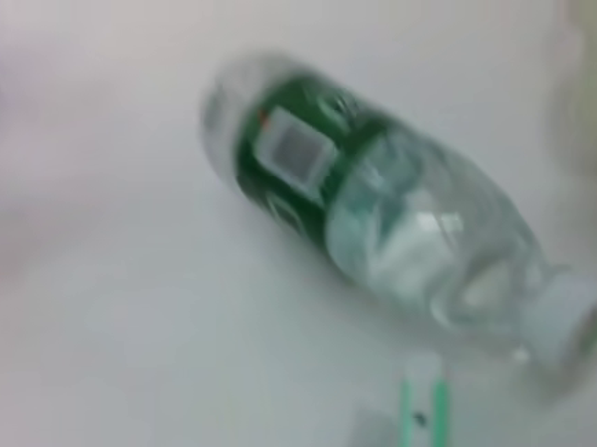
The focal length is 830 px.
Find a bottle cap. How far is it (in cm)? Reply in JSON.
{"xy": [566, 317], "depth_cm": 26.9}
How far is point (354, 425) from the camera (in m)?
0.304
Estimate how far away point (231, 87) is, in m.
0.331
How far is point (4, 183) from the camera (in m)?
0.398
